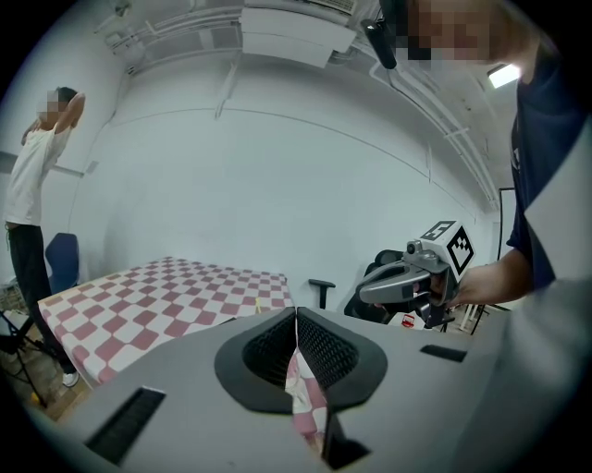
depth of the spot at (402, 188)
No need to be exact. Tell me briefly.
Close to 1.31 m.
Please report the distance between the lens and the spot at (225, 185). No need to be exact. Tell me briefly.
Roughly 0.99 m.
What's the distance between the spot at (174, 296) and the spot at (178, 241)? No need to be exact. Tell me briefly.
Roughly 0.67 m.
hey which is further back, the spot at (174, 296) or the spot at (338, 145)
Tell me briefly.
I think the spot at (338, 145).
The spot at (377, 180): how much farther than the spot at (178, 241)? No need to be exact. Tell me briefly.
About 0.29 m.
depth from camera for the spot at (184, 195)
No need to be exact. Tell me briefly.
0.93 m from the camera.
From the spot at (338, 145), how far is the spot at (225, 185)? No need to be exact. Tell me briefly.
It comes to 1.06 m.
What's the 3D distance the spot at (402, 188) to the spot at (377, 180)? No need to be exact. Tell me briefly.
It's about 0.39 m.
